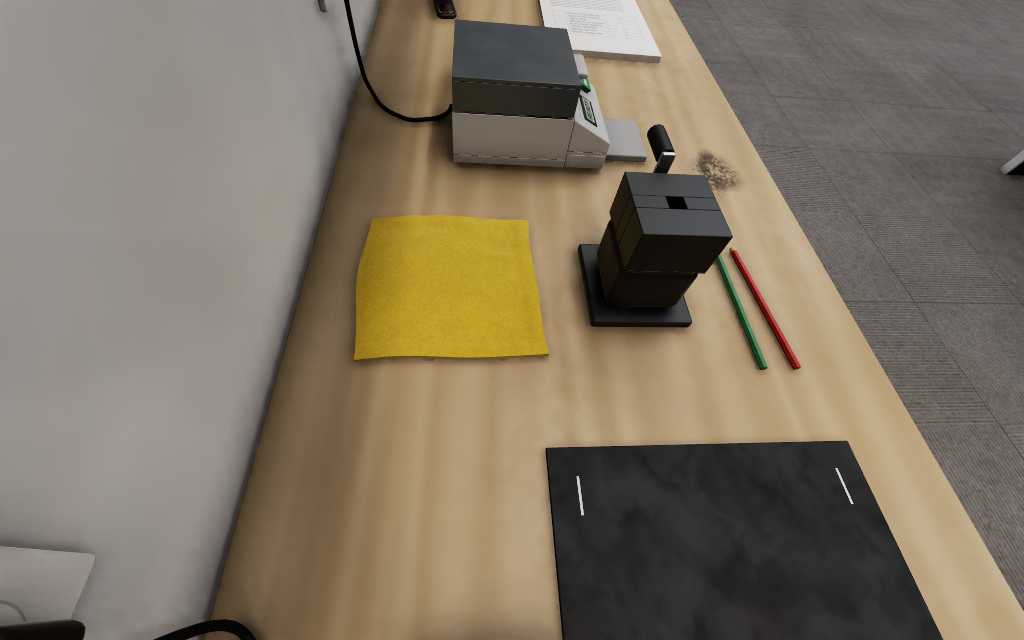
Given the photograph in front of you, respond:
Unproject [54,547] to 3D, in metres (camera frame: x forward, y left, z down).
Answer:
(0.179, 0.197, 0.098)

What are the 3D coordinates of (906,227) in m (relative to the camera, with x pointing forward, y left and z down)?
(1.930, -1.832, -0.430)

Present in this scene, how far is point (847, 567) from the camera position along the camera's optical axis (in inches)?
13.13

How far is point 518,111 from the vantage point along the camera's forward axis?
500 mm

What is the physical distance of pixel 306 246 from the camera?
45.4cm

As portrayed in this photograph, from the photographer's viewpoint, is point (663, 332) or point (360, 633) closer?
point (360, 633)

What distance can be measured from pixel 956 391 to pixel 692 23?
278.2 centimetres

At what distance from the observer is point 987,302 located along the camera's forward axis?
5.628ft

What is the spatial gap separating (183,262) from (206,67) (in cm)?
13.6

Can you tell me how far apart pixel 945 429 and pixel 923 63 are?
3.054 m

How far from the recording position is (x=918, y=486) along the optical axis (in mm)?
379

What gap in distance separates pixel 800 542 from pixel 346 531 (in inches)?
14.33

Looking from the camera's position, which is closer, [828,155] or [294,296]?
[294,296]

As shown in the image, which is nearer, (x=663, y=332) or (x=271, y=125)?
(x=271, y=125)

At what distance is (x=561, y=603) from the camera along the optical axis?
302 mm

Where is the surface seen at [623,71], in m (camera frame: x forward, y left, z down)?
(0.742, -0.199, -0.444)

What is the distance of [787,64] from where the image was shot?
2.725 meters

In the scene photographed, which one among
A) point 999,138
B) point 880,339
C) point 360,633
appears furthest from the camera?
point 999,138

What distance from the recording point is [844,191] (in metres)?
2.035

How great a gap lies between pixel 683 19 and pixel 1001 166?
207.4 centimetres

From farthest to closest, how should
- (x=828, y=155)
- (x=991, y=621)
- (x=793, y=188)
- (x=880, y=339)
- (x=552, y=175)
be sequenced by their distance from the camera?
(x=828, y=155), (x=793, y=188), (x=880, y=339), (x=552, y=175), (x=991, y=621)

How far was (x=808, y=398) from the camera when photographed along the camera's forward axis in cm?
41.8

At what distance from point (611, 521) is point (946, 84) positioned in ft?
13.566
